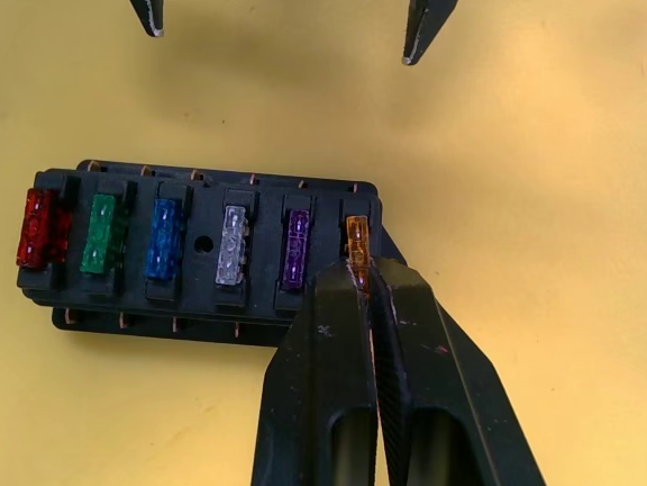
**distance from camera to the orange fuse @ 355,242? Answer in cm. No need to be exact.**
10 cm

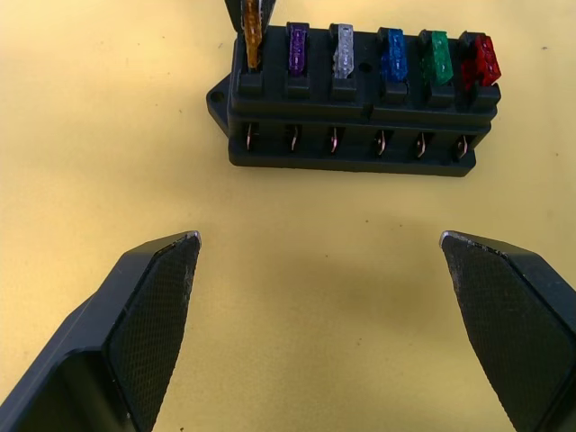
**distance from camera to the spot at pixel 103,160? Answer in cm. No need to be exact.**
13 cm

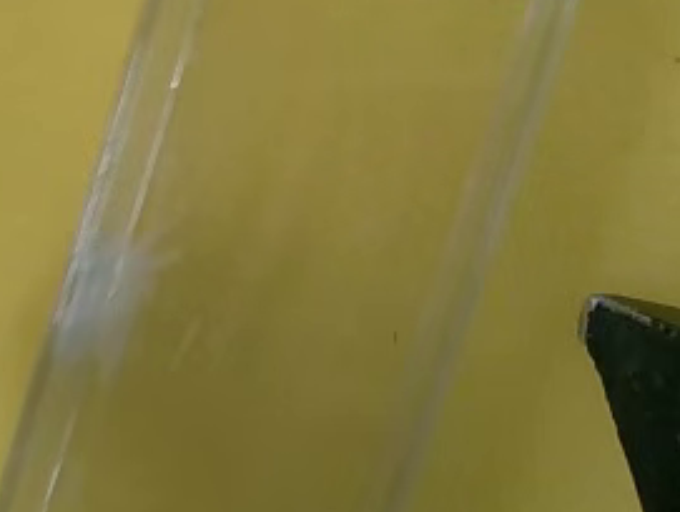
**distance from camera to the spot at pixel 307,181? Answer in cm. No need to be exact.**
11 cm

